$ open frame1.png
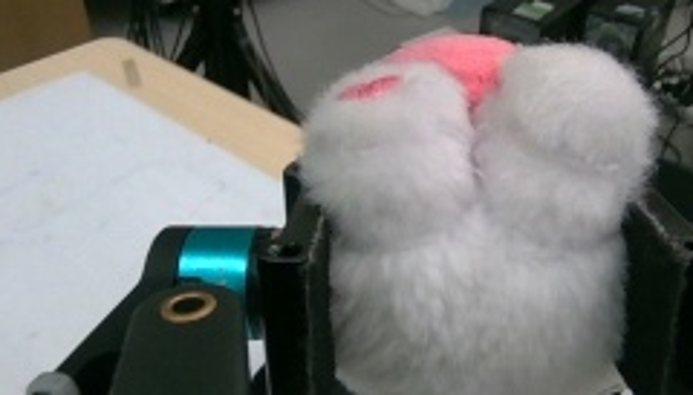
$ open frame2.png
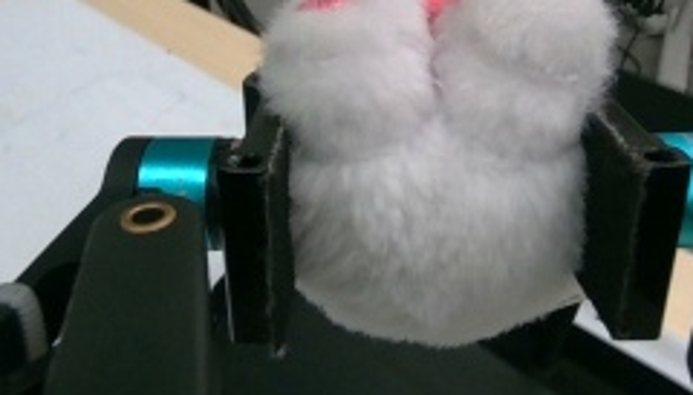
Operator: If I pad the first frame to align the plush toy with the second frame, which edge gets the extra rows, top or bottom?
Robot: Bottom
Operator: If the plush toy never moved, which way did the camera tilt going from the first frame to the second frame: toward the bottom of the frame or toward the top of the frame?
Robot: Toward the bottom of the frame
